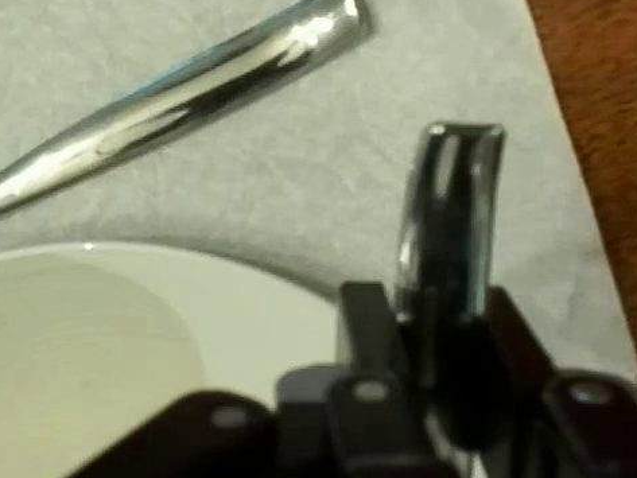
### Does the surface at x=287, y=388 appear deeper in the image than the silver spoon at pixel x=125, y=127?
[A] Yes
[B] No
B

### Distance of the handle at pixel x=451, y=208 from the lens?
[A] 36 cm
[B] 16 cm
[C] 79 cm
B

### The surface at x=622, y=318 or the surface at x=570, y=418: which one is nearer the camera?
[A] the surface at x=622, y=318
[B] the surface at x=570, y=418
B

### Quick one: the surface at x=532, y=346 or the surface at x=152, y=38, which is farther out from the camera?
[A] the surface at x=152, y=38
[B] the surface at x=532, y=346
A

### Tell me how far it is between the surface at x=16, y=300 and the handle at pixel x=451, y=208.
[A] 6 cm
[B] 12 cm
B

